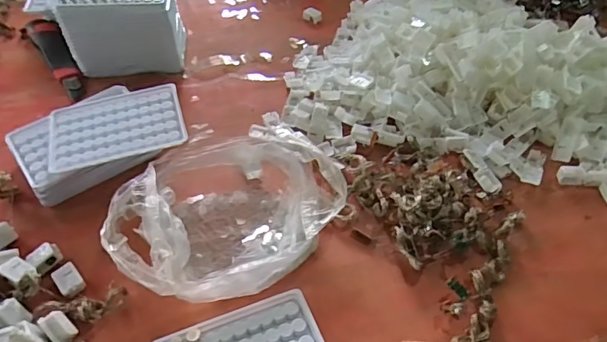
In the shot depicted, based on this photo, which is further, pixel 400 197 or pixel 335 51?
pixel 335 51

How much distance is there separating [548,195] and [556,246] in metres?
0.062

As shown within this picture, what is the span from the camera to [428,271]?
0.446 m

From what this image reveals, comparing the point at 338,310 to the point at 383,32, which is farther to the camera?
the point at 383,32

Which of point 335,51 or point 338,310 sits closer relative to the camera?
point 338,310

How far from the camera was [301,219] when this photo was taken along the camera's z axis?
437mm

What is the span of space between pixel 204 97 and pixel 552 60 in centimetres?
43.4

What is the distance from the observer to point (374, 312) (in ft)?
1.361

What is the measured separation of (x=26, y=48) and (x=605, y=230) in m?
0.733

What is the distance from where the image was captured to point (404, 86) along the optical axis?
0.568 metres

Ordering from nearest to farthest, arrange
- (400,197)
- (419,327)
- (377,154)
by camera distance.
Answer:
(419,327)
(400,197)
(377,154)

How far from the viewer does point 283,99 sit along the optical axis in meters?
0.593

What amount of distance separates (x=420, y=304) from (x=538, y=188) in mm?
200

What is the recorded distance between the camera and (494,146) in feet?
1.727

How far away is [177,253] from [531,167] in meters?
0.390

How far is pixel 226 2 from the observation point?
0.752 meters

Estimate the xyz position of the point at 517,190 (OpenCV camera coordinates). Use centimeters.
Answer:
(23.4, 2.1, 51.8)

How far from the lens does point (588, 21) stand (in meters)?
0.599

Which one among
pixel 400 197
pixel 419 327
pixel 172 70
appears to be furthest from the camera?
pixel 172 70

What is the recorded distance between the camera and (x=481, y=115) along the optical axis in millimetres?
574

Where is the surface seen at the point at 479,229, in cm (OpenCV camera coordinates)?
(17.4, 5.7, 46.8)

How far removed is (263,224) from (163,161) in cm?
11.5

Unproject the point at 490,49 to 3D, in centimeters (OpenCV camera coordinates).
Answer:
(22.5, -14.6, 57.1)
